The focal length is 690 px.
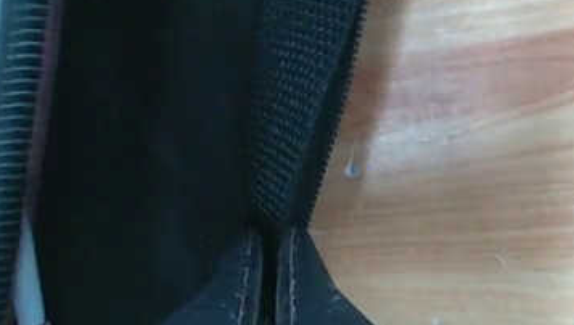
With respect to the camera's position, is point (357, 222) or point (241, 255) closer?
point (241, 255)

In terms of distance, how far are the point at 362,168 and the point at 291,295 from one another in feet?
0.171

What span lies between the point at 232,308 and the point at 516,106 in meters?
0.071

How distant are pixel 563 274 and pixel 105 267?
106mm

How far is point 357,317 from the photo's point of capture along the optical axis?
3.81 inches

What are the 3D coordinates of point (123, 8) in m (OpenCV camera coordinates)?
(-0.039, -0.036, 0.162)

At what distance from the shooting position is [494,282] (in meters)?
0.142

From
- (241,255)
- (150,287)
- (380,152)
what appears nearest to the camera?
(241,255)

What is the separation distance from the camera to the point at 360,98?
14.9cm

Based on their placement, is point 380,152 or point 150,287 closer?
point 380,152

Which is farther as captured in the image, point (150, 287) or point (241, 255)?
point (150, 287)

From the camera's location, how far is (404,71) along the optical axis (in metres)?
0.144

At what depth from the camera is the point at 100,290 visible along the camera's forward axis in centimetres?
17.2

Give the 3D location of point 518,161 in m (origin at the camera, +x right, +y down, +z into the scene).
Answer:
(0.046, 0.000, 0.137)

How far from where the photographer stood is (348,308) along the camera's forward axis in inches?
3.95

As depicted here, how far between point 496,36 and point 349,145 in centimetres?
3.8

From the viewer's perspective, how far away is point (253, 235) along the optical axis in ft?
0.461

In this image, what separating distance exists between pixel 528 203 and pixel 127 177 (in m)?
0.092

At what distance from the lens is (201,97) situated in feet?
0.521

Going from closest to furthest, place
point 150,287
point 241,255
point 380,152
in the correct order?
point 241,255 < point 380,152 < point 150,287

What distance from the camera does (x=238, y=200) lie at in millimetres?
158

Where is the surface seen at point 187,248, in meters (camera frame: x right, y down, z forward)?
(-0.024, 0.021, 0.165)
